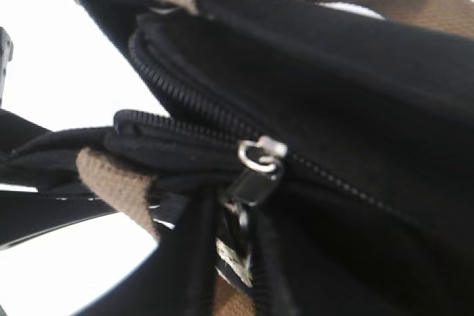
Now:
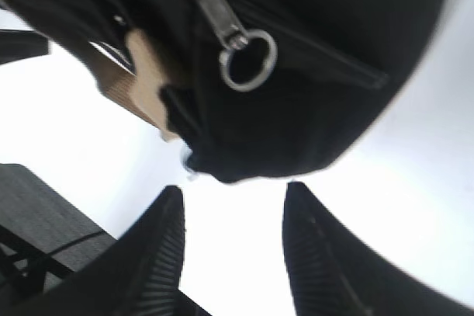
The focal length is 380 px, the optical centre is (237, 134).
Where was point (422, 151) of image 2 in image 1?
out of view
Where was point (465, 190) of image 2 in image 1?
out of view
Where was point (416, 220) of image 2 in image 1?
out of view
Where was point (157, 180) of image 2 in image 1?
out of view
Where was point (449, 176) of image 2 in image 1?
out of view
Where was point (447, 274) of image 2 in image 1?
out of view
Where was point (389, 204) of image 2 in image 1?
out of view
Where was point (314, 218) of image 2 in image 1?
on the gripper
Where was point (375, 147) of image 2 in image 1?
out of view
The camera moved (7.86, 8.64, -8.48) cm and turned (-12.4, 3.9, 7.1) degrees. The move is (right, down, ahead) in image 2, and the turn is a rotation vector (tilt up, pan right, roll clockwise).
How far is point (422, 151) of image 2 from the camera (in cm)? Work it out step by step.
Match in image 1: out of view, so can't triangulate
Depth ≈ 27.2 cm
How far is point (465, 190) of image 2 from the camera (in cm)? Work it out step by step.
Match in image 1: out of view, so can't triangulate
Depth ≈ 26.4 cm
